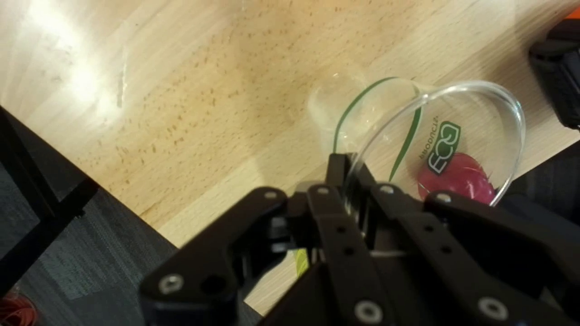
<question>Find the distance between the surface at <141, 174> and the surface at <104, 99>. (in millimeters)</question>
<answer>63mm</answer>
<question>camera to the surface at <141, 174> distance pls
(in millimeters)</question>
<answer>272mm</answer>
<question>Pick the nearer of the surface at <104, 99> and the surface at <449, 256>.</question>
<answer>the surface at <449, 256></answer>
<question>Distance of the surface at <345, 42> from the lens? (in millimeters)</question>
<answer>238mm</answer>
<question>Is it more than 620mm from the camera to the surface at <208, 132>?</question>
<answer>no</answer>
<question>i need the depth for the surface at <374, 112>
(in millimeters)</question>
<answer>246mm</answer>
